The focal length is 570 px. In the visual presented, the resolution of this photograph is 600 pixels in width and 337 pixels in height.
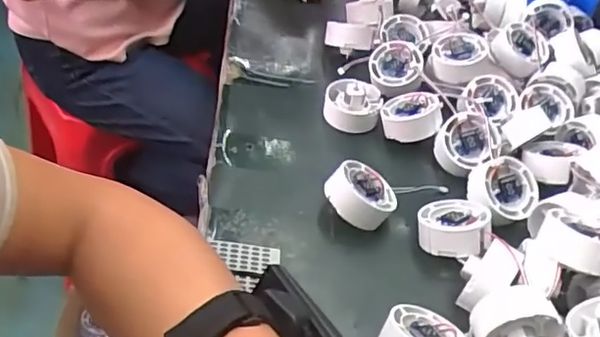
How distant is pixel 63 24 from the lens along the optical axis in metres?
0.85

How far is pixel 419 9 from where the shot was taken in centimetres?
70.1

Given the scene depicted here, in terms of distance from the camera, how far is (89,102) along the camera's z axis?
35.33 inches

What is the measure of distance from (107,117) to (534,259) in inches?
27.63

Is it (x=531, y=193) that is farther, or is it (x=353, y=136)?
(x=353, y=136)

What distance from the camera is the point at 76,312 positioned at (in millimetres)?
973

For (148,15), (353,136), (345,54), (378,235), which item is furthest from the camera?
(148,15)

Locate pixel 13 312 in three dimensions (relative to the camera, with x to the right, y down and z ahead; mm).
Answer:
(-600, 302, 1200)

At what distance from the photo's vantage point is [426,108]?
20.78 inches

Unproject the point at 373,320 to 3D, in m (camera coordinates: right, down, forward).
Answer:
(0.053, 0.111, 0.417)

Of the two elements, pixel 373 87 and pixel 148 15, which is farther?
pixel 148 15

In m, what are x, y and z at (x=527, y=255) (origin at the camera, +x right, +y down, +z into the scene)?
(0.160, 0.061, 0.403)

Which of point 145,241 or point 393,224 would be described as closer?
point 145,241

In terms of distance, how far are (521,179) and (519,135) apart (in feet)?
0.18

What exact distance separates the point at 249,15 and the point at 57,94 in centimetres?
40.3

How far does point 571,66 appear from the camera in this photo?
1.881 feet

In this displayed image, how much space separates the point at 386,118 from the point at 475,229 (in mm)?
153

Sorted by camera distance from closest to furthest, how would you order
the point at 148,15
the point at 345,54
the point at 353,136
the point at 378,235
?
the point at 378,235
the point at 353,136
the point at 345,54
the point at 148,15

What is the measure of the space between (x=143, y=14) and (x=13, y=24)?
0.629 ft

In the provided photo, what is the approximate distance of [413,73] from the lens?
1.893ft

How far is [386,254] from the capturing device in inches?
18.24

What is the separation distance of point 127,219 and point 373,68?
326 millimetres

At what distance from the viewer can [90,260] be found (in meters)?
0.36
